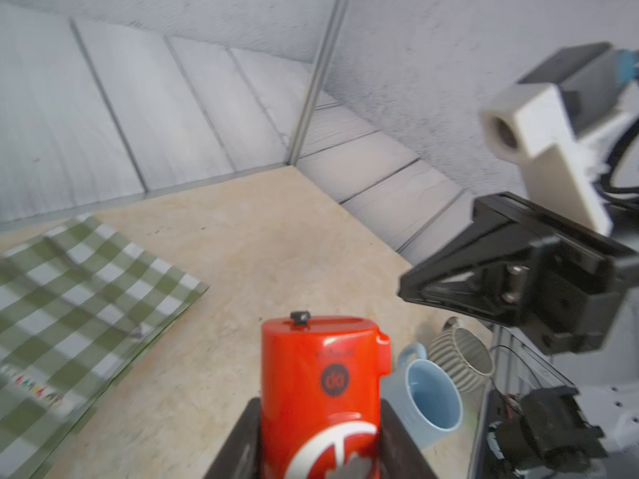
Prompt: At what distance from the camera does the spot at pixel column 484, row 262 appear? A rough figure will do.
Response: 164 millimeters.

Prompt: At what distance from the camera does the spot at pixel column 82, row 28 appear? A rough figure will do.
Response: 346 millimeters.

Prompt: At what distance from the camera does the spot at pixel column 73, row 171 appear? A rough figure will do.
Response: 410 millimeters.

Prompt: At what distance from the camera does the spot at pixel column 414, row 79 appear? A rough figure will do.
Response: 618 millimeters.

